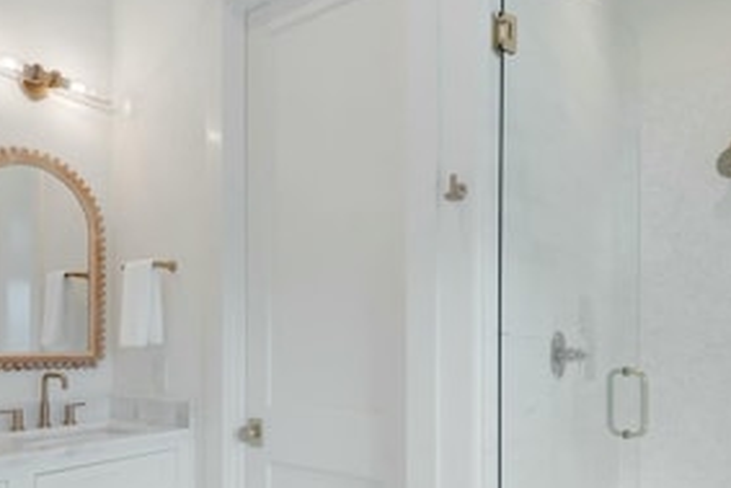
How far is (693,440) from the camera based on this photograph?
2411 mm

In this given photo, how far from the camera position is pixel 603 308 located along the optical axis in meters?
2.16

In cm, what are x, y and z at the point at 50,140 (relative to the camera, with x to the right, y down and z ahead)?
(-120, -36, 224)

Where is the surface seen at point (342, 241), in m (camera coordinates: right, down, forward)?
(-0.08, 0.02, 1.83)

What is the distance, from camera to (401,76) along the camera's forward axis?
1.79 metres

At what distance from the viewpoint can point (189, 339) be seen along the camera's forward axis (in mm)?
2039

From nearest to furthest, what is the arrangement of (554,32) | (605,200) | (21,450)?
(21,450) < (554,32) < (605,200)

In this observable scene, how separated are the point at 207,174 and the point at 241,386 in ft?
2.40

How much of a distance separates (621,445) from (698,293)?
68cm

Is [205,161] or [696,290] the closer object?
[205,161]

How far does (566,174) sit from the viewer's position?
196 cm

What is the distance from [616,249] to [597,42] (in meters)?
0.72

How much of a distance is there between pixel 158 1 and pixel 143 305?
3.79 feet

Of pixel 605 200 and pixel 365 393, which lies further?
pixel 605 200

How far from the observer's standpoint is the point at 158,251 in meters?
2.20

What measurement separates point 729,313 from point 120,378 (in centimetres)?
241

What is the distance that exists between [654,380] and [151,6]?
8.17ft

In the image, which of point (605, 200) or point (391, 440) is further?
point (605, 200)

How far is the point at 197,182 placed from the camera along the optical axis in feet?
6.90

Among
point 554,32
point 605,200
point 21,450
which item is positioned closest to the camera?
point 21,450

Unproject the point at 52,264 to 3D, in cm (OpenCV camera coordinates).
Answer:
(-119, 10, 215)

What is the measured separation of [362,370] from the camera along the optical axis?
1724 millimetres

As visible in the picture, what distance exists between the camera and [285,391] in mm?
1864
